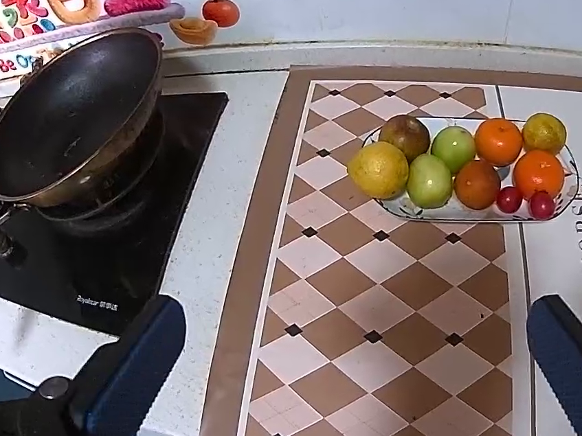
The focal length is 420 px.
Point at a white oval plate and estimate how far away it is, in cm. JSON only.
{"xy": [571, 191], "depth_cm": 46.9}
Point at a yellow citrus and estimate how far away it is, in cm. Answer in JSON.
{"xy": [379, 169], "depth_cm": 44.3}
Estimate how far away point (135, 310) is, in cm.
43.6
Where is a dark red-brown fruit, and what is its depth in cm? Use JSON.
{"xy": [403, 136], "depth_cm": 48.8}
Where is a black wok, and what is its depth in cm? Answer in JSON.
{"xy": [74, 115], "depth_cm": 55.2}
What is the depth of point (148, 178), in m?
0.55
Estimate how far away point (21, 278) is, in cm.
46.3
